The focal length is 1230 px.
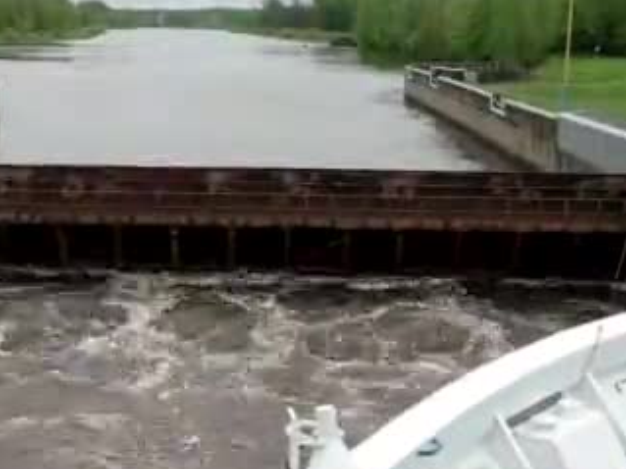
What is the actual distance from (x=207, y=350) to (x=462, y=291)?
534cm

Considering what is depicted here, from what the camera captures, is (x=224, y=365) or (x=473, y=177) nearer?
(x=224, y=365)

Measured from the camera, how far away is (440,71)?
6786 centimetres

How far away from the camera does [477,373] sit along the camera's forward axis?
5.30 meters

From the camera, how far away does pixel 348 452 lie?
381 centimetres

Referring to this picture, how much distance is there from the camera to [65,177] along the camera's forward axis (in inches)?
796

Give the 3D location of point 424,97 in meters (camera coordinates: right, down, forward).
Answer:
(5.44, -6.72, 60.80)

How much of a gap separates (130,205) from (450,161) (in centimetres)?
2108

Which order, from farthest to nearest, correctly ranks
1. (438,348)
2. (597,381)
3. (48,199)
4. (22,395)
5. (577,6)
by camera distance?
(577,6), (48,199), (438,348), (22,395), (597,381)

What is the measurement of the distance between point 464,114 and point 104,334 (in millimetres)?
34367

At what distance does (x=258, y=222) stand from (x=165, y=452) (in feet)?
26.2

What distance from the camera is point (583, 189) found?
20.5 meters

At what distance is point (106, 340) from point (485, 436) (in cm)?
1195

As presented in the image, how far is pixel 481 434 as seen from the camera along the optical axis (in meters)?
4.88

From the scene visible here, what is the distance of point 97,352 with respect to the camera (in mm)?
15773

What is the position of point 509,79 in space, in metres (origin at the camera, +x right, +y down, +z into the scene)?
(10.83, -8.61, 69.35)

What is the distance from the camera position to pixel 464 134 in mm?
48219

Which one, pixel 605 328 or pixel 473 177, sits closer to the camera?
pixel 605 328

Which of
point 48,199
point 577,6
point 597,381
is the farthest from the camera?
point 577,6

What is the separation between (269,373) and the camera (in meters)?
15.1

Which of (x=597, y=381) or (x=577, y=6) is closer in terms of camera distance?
(x=597, y=381)

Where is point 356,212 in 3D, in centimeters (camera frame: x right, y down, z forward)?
(69, -35, 1992)

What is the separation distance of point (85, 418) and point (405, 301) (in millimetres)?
7145
